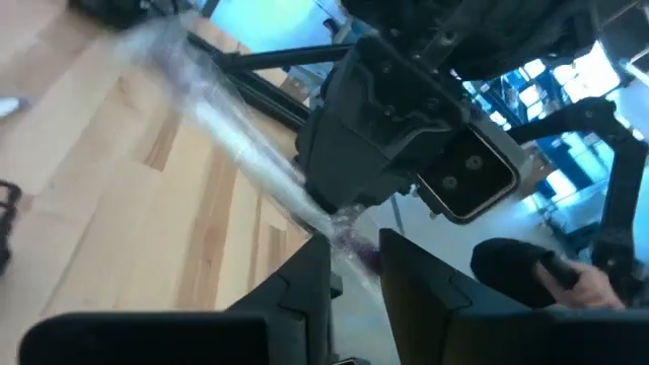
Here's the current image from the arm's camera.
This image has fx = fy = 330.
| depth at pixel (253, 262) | 394 millimetres. |
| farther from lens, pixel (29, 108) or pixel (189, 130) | Pixel (189, 130). |
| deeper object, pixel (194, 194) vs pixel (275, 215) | Pixel (275, 215). |
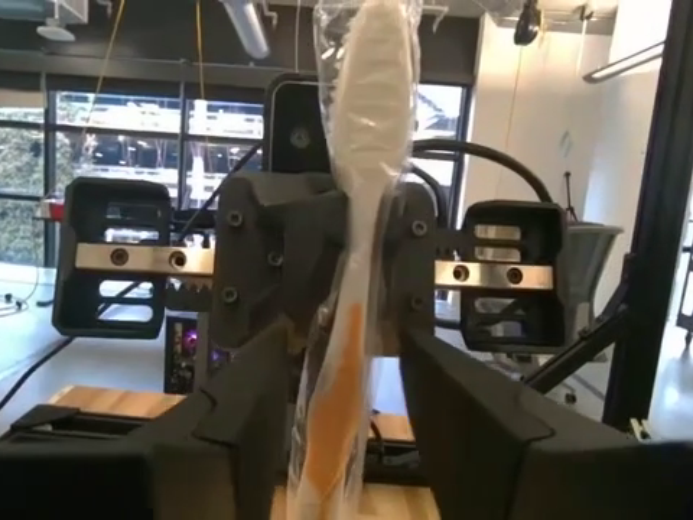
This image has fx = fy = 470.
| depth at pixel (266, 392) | 75 millimetres. |
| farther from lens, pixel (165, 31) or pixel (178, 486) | Pixel (165, 31). |
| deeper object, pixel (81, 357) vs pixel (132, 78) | Pixel (132, 78). |
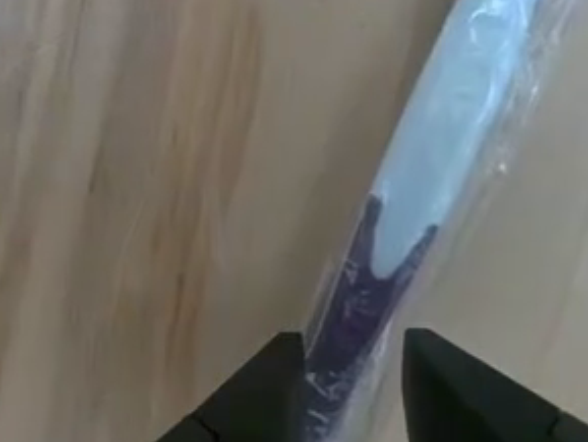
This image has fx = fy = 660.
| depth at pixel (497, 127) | 118 millimetres. |
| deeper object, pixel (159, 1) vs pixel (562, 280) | Pixel (562, 280). |
